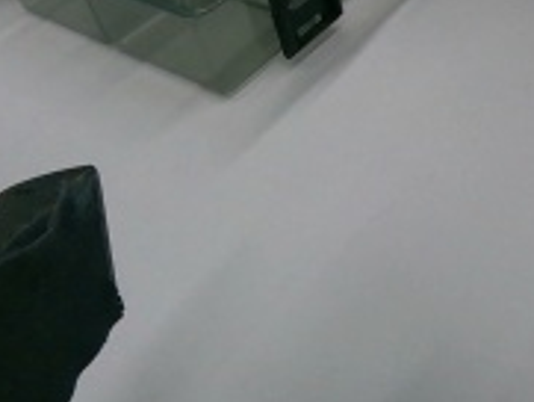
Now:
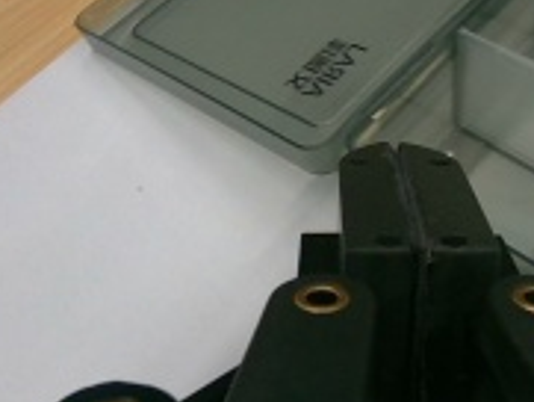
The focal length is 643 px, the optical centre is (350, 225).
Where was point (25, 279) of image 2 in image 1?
out of view
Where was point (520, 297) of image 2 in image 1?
on the gripper
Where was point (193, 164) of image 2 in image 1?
out of view
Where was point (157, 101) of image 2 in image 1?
out of view
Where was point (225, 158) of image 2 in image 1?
out of view
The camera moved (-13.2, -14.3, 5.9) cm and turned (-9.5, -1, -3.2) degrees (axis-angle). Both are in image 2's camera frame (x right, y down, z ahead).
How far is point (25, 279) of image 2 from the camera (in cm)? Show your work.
Same point in image 1: out of view, so can't triangulate
Depth by eye ≈ 20.0 cm
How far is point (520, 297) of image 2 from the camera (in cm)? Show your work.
Same point in image 1: it moves with the camera, so can't triangulate
Depth by eye ≈ 7.8 cm
